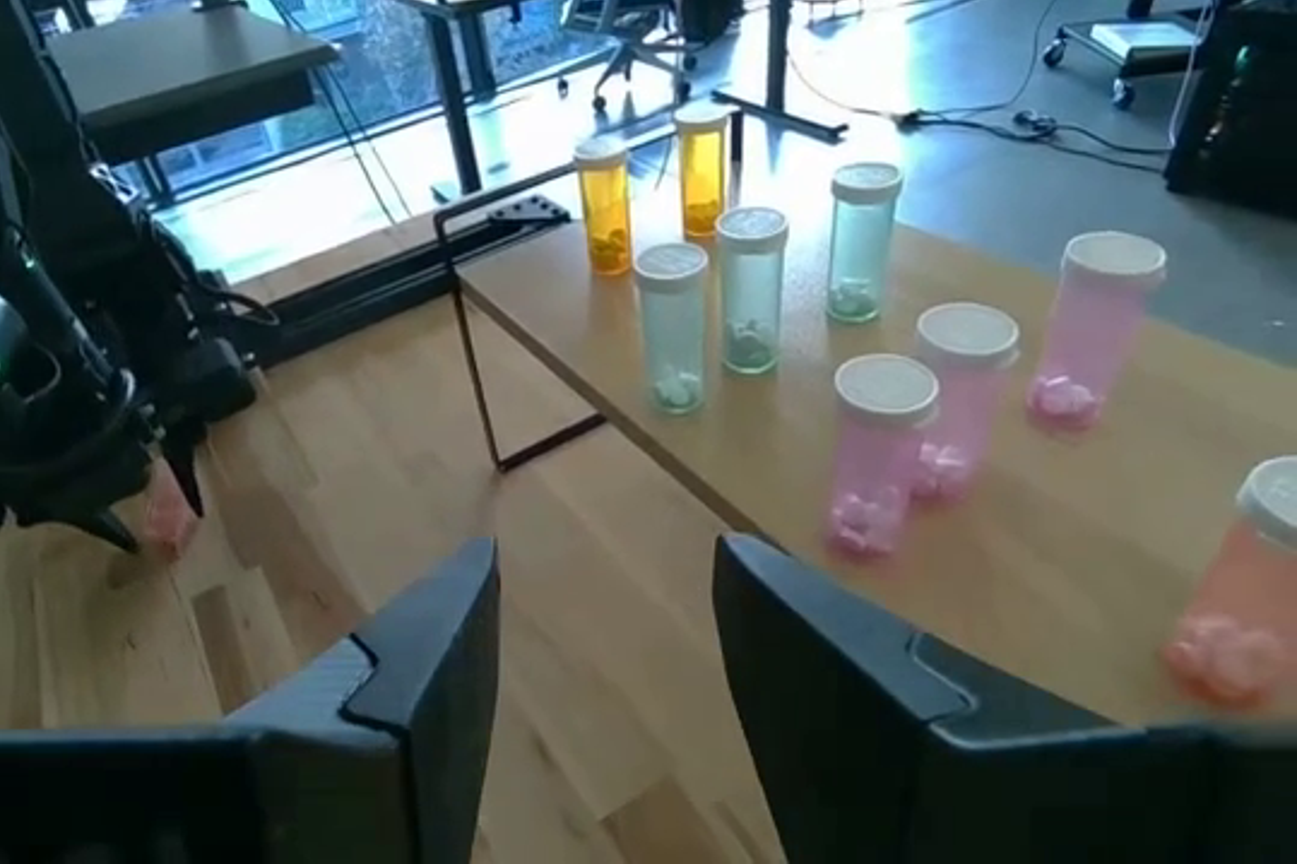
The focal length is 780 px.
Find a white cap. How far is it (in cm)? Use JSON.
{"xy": [970, 333], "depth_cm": 21.6}
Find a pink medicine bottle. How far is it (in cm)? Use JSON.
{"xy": [1233, 648], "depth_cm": 18.3}
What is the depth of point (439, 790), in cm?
6.9
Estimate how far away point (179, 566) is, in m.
0.49
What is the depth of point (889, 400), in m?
0.20
